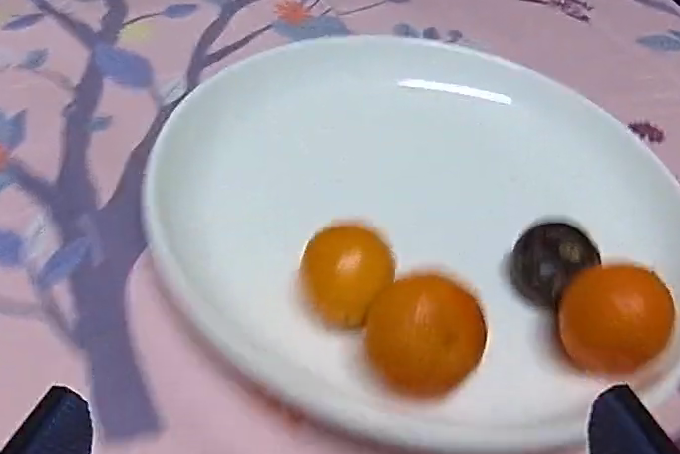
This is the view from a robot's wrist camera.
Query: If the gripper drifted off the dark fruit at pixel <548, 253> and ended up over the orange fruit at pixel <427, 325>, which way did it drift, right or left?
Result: left
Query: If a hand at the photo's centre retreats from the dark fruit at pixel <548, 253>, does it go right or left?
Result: left
